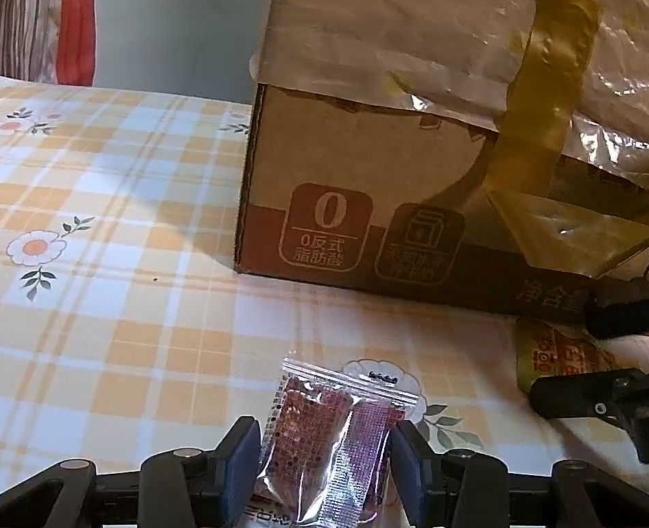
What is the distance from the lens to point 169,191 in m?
0.29

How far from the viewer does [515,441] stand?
0.19 metres

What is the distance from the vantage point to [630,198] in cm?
21.0

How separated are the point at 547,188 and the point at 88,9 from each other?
728 millimetres

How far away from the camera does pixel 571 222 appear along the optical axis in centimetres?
18.1

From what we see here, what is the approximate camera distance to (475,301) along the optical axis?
25.6 cm

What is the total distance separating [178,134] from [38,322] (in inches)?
8.40

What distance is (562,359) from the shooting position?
24.0 centimetres

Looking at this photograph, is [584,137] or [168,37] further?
[168,37]

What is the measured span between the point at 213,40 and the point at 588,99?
122.0 cm

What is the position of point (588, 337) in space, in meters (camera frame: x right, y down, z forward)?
(0.147, 0.038, 0.258)

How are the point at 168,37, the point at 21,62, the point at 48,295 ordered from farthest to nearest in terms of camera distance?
1. the point at 168,37
2. the point at 21,62
3. the point at 48,295

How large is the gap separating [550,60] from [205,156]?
0.23m

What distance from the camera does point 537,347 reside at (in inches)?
9.62

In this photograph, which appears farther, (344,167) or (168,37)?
(168,37)

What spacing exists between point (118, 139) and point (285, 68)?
0.671ft

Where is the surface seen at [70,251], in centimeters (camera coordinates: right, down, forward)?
(-12.3, -0.8, 22.9)

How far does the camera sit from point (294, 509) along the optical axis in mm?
138

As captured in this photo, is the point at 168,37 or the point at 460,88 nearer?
the point at 460,88

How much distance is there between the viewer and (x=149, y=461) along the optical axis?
0.308 feet

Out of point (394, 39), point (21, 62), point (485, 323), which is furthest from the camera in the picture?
point (21, 62)

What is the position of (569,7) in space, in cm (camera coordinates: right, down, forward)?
(9.6, -10.4, 16.9)

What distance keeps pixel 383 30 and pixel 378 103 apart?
30 mm
